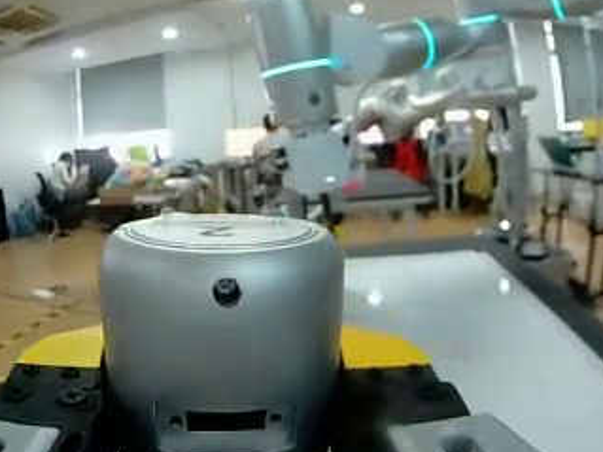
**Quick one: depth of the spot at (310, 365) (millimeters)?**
77

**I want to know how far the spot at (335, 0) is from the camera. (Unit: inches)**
152.9

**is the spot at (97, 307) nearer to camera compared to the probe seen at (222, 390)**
No.

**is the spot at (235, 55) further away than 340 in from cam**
No.

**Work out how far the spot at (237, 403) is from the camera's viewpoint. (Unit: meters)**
0.071

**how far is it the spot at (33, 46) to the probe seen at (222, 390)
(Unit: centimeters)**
544.2

